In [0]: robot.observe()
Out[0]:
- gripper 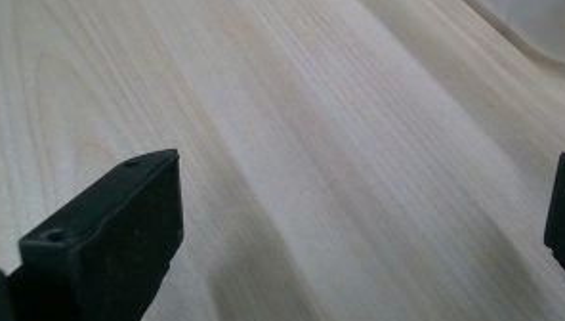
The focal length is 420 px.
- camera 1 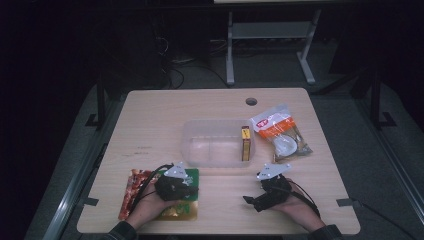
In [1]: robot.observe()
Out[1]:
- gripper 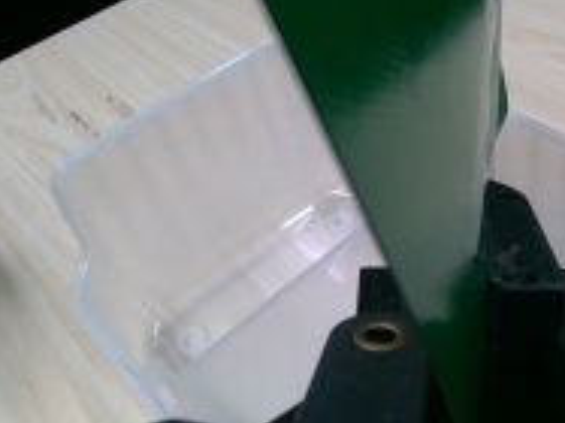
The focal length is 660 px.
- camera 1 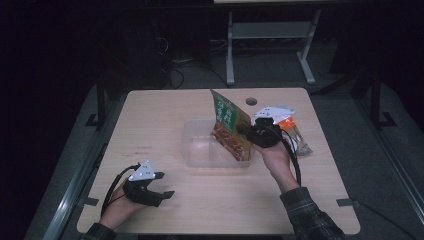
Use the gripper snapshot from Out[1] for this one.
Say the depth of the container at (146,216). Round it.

Around 11 inches

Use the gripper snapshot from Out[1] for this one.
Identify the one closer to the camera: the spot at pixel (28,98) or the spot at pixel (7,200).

The spot at pixel (7,200)

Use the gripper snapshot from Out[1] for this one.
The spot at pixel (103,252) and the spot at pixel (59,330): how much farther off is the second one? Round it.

Around 2 inches

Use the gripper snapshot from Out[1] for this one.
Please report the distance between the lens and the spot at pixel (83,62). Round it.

Around 19 inches

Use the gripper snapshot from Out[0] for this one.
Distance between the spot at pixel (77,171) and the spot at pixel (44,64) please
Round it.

Around 2 inches

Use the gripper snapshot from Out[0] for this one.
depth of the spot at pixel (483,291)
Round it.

Around 4 inches

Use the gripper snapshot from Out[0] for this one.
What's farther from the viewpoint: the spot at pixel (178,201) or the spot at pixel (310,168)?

The spot at pixel (310,168)

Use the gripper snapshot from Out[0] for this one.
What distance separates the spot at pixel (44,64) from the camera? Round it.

Around 6 inches

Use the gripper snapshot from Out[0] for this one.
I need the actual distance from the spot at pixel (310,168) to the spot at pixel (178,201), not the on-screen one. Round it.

Around 2 inches

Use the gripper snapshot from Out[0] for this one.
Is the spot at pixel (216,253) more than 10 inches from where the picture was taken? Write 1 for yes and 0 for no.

0

